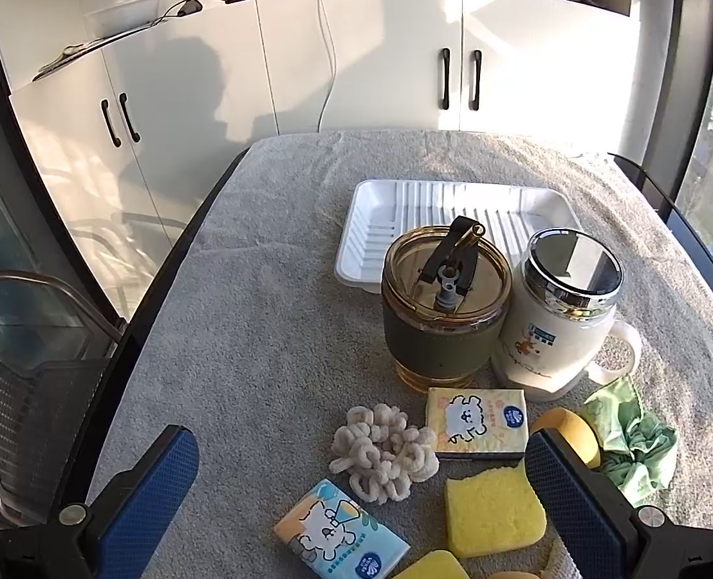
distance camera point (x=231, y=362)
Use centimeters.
Around 34.9 cm
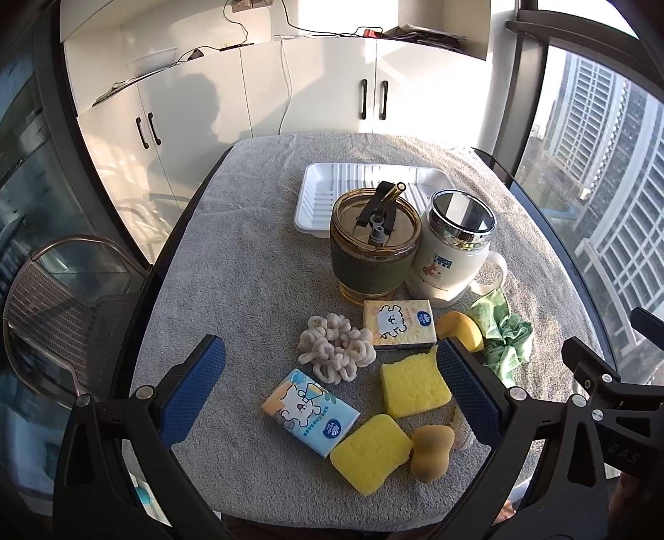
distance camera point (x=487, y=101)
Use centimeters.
Around 59.6 cm
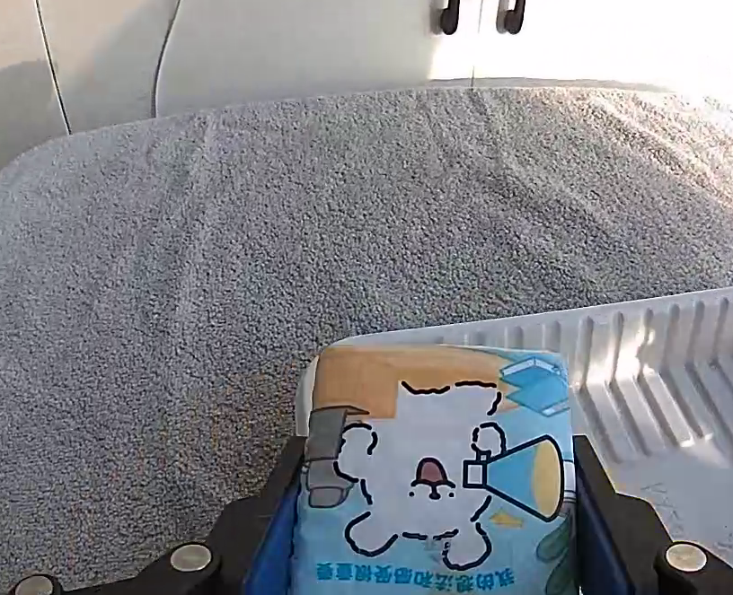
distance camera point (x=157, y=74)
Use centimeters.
Around 42.9 cm
